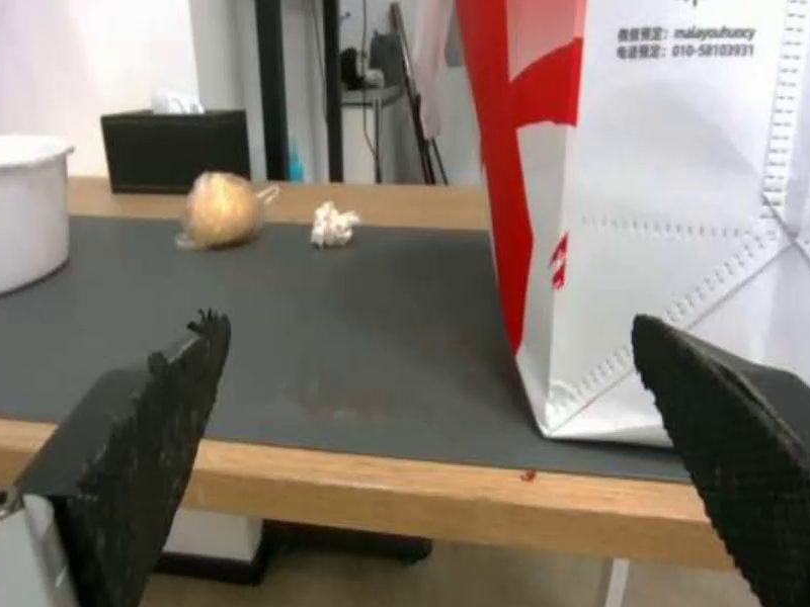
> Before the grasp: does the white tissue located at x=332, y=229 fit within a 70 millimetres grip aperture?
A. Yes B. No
A
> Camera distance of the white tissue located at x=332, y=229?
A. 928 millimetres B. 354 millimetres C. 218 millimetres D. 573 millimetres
D
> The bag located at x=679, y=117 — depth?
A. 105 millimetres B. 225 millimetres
B
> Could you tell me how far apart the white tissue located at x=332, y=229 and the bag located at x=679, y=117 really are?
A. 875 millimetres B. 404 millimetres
B
